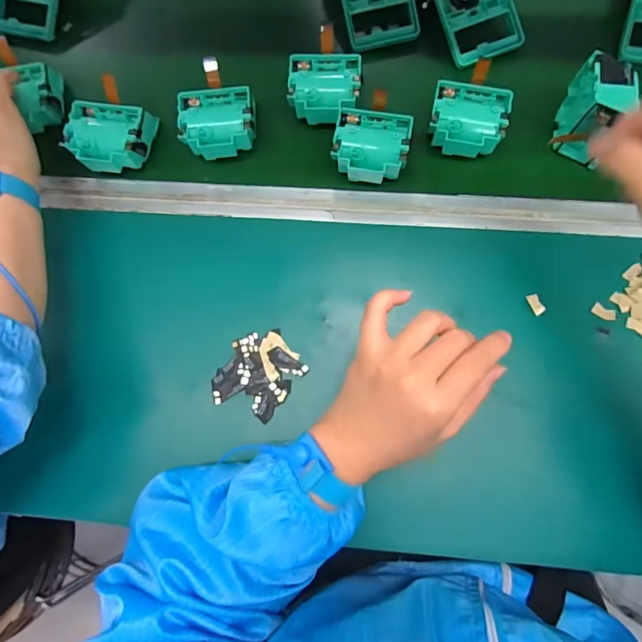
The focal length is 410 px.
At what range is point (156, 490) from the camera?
0.34 m

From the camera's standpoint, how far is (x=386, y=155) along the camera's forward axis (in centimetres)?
39.8

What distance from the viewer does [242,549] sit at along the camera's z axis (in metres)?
0.27

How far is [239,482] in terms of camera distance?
29.5 centimetres

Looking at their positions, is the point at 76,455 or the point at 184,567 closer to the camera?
the point at 184,567

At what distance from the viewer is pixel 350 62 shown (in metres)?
0.42

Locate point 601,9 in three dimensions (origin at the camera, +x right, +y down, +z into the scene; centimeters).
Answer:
(33.5, -37.1, 49.0)

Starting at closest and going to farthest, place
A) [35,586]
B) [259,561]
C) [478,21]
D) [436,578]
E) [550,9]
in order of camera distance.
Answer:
[259,561] < [436,578] < [478,21] < [550,9] < [35,586]

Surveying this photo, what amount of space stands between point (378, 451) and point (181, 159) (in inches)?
14.54

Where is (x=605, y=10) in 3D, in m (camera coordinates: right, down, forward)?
(0.338, -0.368, 0.487)

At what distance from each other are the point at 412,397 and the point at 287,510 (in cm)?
12.2

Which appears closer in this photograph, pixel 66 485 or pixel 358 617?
pixel 358 617

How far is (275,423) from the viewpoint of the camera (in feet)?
1.24

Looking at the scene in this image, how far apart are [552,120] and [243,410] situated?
1.422 feet

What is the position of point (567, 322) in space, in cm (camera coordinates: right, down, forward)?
(23.7, 0.1, 39.6)

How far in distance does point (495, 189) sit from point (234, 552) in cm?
40.3

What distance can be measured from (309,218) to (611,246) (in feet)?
0.97

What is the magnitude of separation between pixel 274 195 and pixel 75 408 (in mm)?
296

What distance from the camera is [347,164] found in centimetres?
40.2

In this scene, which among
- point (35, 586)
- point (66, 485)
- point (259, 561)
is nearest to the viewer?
point (259, 561)

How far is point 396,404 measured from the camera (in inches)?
10.51

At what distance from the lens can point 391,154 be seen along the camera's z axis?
0.40m

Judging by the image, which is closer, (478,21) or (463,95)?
(463,95)
